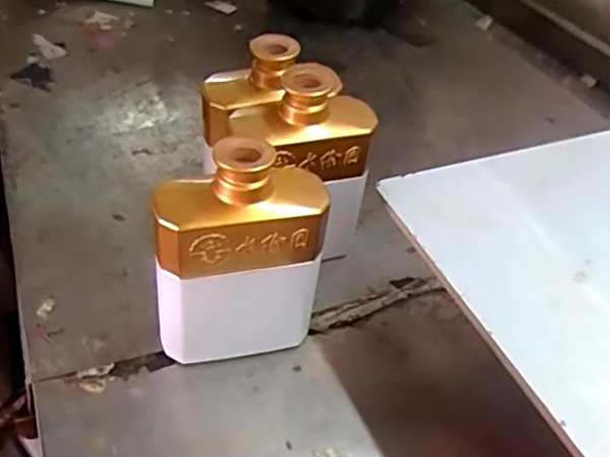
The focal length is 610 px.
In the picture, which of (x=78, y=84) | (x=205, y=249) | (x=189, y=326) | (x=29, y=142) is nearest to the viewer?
(x=205, y=249)

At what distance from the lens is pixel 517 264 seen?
0.38m

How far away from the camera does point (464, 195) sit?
421 mm

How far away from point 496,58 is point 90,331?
0.57 metres

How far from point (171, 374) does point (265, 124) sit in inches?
7.75

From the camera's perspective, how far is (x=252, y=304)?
0.43m

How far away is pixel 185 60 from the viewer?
0.79 metres

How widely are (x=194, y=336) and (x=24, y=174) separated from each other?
28.4 cm

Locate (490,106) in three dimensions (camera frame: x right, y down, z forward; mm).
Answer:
(218, -144, 763)

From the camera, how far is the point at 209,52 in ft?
2.61

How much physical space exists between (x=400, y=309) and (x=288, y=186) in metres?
0.17

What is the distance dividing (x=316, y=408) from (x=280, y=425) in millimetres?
29

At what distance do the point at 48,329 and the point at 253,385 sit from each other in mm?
167

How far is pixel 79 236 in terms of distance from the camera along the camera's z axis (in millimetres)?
539

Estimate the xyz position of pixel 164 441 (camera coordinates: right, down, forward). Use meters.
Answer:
(-0.094, 0.143, 0.400)

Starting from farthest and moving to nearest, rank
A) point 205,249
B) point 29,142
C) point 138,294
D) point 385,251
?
1. point 29,142
2. point 385,251
3. point 138,294
4. point 205,249

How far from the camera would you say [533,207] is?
416 millimetres

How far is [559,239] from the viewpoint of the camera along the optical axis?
39.6cm

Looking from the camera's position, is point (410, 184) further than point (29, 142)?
No

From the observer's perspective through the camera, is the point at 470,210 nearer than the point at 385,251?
Yes

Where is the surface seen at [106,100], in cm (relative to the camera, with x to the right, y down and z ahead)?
(-23.1, -15.0, 70.2)

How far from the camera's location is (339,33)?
0.81 m

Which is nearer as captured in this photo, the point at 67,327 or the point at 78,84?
the point at 67,327
